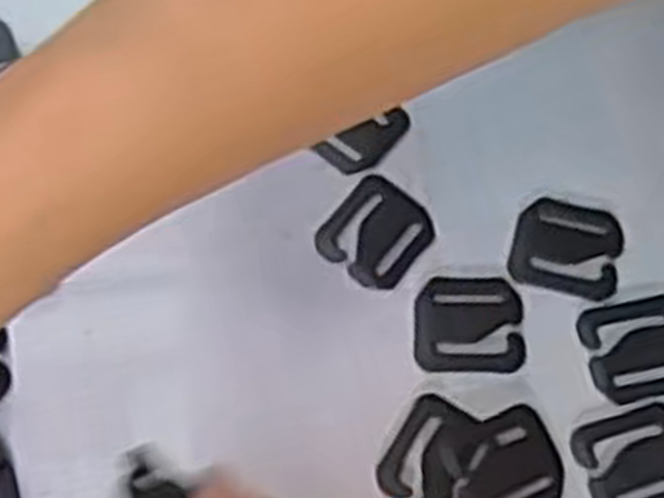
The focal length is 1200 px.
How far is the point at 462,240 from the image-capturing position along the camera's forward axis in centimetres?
45.0

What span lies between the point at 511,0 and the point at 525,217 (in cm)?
21.1

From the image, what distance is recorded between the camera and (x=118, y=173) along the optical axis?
0.23 m

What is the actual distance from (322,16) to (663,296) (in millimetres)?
256

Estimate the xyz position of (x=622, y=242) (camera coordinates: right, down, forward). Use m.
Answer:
(0.106, -0.003, 0.453)

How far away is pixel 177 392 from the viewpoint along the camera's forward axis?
0.42 meters

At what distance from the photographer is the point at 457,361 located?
1.429 ft

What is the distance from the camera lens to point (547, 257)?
0.45 meters

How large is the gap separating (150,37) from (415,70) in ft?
0.19

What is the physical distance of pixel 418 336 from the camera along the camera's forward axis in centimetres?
43.8

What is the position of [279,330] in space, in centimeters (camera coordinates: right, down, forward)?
(-1.9, 2.9, 43.5)

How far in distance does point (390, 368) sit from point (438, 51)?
202 millimetres

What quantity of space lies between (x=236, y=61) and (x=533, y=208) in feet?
0.81

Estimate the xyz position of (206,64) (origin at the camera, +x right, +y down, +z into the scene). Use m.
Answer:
(-0.024, -0.035, 0.223)

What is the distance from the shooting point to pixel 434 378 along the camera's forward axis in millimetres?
433

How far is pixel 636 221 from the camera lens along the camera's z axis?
17.91 inches

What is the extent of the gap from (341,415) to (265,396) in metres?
0.03

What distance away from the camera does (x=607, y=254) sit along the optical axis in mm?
450
